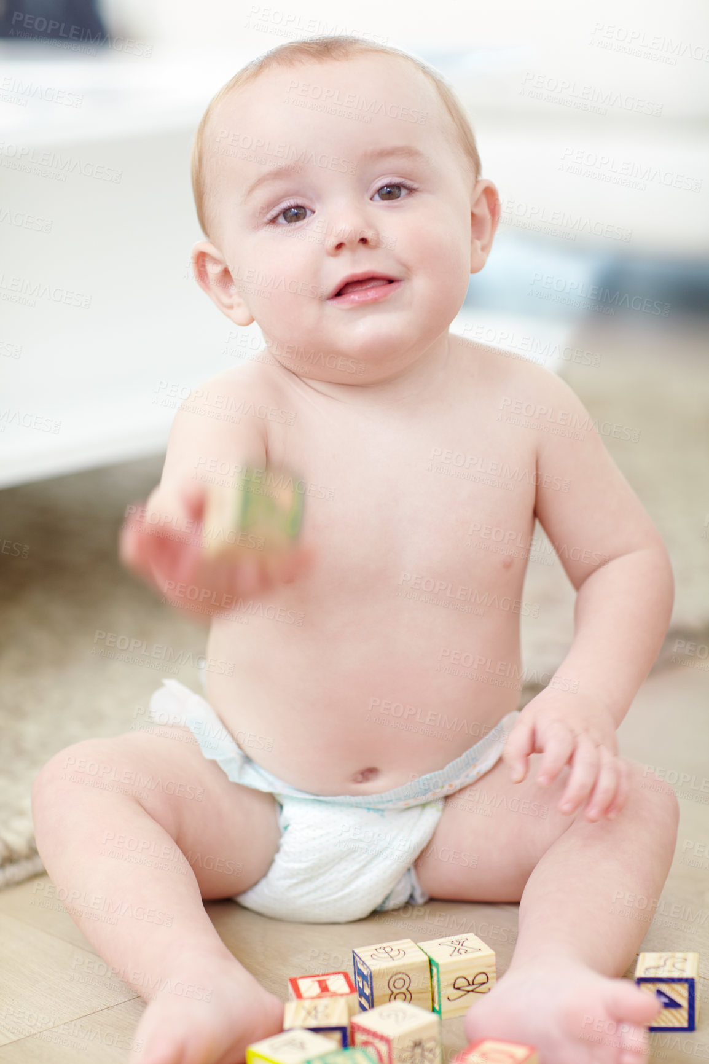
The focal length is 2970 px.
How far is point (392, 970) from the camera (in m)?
1.21
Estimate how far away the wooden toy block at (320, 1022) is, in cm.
118.0
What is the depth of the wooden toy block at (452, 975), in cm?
122.1
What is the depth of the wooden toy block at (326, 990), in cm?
119.3
